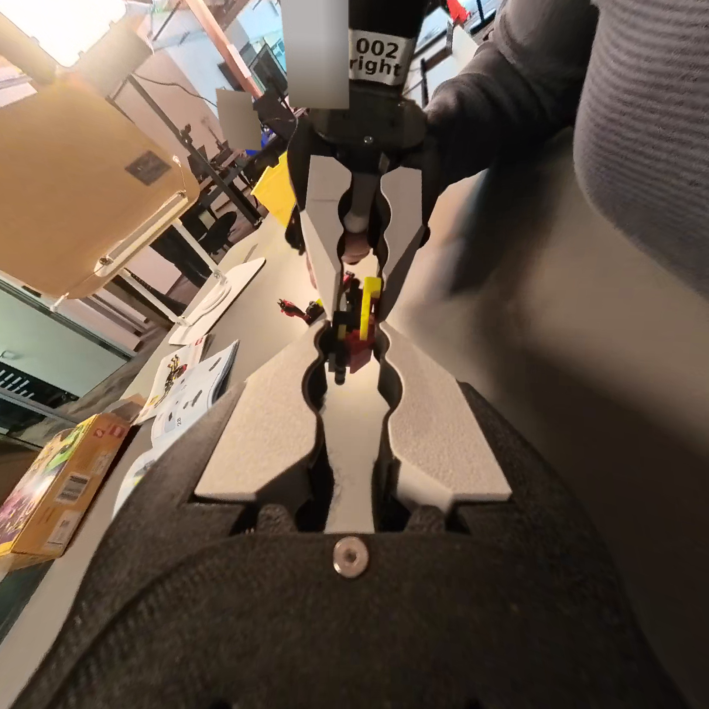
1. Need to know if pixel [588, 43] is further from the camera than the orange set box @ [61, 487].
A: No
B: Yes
A
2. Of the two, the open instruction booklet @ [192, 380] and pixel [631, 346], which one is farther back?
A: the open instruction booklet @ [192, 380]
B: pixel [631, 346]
A
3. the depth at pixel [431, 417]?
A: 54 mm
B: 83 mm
B
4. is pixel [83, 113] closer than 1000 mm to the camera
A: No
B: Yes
B
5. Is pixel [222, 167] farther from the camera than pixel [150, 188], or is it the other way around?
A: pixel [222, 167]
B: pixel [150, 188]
A
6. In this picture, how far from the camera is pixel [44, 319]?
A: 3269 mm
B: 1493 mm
A
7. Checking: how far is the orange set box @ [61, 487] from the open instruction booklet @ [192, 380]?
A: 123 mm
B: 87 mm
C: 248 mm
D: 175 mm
D
